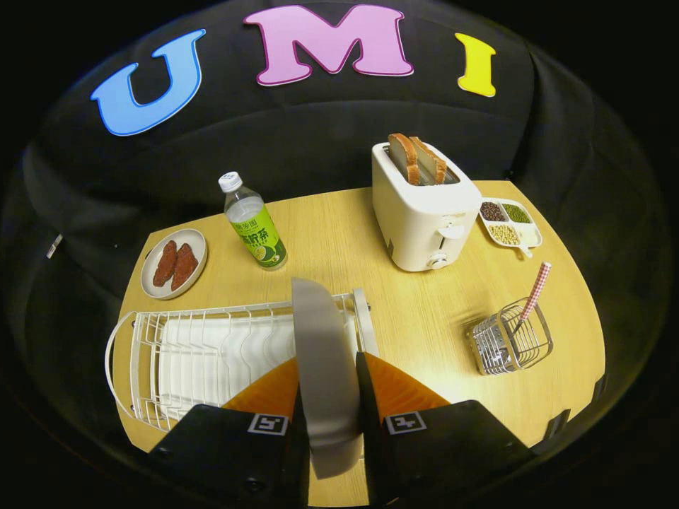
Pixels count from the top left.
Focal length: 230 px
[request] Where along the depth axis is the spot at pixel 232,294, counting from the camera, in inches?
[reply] 15.2 in
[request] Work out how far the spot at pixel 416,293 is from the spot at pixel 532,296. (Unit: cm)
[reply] 18.9 cm
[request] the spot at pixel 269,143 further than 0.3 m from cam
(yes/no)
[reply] Yes
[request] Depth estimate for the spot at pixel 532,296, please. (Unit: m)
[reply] 0.213 m
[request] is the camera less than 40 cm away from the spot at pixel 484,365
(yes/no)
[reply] Yes
